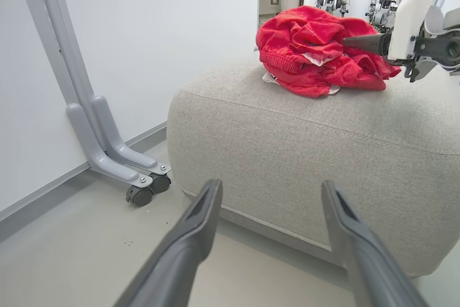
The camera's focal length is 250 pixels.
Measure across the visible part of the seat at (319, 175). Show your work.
Real span ≈ 29.2 cm
Opposite edges: (304, 251), (335, 95)
Span in pixels = sqrt((335 - 304)^2 + (251 - 95)^2) = 159 px
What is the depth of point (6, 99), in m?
0.470
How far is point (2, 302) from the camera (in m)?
0.433
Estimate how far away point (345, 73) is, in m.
0.378
